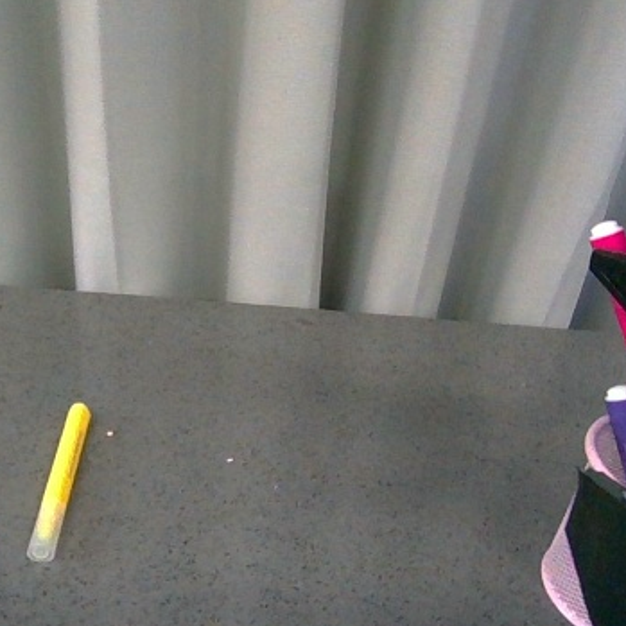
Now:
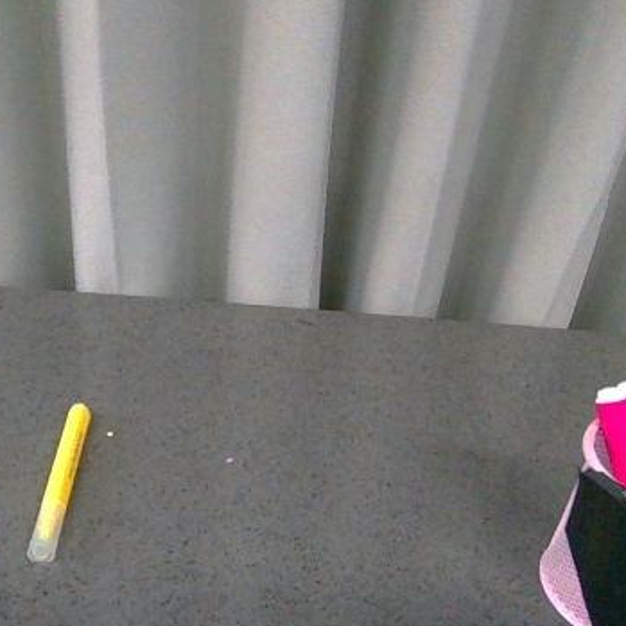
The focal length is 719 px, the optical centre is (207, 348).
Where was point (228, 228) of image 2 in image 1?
[229, 228]
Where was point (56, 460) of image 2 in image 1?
[56, 459]
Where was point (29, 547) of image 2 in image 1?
[29, 547]
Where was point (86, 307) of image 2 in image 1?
[87, 306]
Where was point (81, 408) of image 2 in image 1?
[81, 407]
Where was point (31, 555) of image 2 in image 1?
[31, 554]
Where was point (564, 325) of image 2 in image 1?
[564, 325]
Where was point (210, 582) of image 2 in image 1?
[210, 581]
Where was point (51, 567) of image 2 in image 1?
[51, 567]
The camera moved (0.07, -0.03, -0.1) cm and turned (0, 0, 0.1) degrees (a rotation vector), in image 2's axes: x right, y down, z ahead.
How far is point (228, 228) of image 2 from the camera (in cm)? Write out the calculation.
In image 1: (229, 228)
Lens distortion: small
Without the rotation = (229, 228) rotated by (0, 0, -0.1) degrees = (229, 228)
Parallax in x = 229 - 228 = 1 px, too small to triangulate
Estimated depth ~ 65.8 cm
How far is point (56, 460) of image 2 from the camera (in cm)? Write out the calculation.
In image 1: (56, 459)
Lens distortion: small
Without the rotation = (56, 459) rotated by (0, 0, -0.1) degrees = (56, 459)
Parallax in y = 459 - 460 = -1 px, too small to triangulate
Estimated depth ~ 46.3 cm
